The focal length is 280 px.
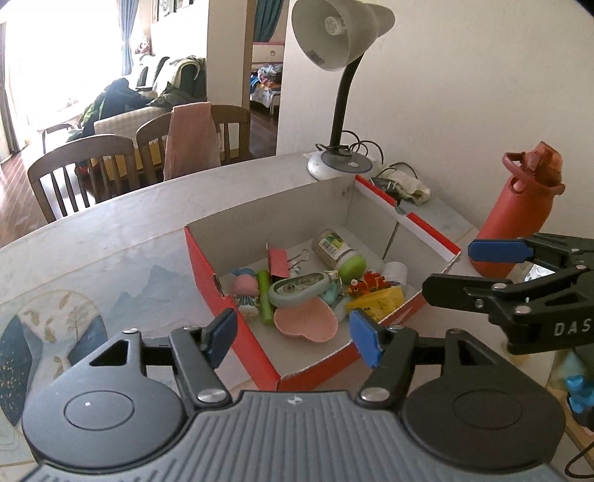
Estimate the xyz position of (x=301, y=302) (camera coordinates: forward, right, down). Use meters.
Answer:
(0.319, 0.008, 0.064)

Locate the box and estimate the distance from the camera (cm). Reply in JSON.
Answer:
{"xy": [426, 231], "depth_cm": 33.8}

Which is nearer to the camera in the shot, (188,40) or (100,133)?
(100,133)

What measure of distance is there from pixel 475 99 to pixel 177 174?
3.186ft

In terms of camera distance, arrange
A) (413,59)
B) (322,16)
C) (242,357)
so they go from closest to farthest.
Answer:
(242,357), (322,16), (413,59)

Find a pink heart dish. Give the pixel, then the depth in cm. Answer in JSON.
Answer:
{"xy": [306, 322], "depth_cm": 31.4}

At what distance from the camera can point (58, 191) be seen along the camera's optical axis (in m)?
0.72

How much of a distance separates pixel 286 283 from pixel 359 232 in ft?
0.58

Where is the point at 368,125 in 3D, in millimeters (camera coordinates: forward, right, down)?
(769, 226, -371)

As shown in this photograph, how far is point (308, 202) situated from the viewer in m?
0.40

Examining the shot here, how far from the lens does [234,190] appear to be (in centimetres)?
54.5

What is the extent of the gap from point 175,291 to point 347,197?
297 mm

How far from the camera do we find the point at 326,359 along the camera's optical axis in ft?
0.65

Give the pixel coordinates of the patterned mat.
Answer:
(48, 326)

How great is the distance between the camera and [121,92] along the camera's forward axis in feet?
5.07

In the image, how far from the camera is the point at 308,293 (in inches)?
12.73

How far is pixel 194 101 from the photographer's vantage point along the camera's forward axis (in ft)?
5.21

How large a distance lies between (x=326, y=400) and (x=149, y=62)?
11.989ft

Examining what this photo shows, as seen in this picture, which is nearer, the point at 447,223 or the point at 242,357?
the point at 242,357

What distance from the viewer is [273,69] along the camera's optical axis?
3009mm

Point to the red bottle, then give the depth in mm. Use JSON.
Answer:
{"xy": [520, 211], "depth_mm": 323}
